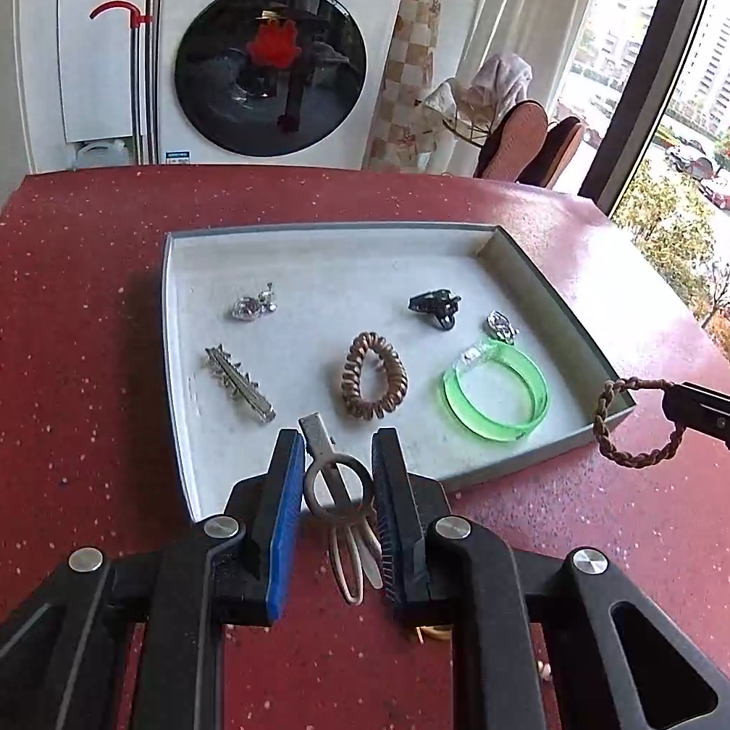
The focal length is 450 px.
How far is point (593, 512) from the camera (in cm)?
23.9
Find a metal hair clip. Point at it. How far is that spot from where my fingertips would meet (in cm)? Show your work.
Where the fingertips would meet: at (337, 443), depth ≈ 13.1 cm
Metal hair clip: at (247, 307), depth ≈ 30.0 cm
Forward = object depth − fingertip depth = 30.0 − 13.1 = 16.9 cm
Right of the fingertips ≈ -6.2 cm
Down from the fingertips ≈ -4.8 cm
Distance = √(forward² + right² + down²) = √(16.9² + (-6.2)² + (-4.8)²) = 18.6 cm
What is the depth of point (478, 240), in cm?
39.5
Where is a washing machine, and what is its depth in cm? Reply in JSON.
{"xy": [275, 13], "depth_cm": 88.1}
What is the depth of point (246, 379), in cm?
25.6
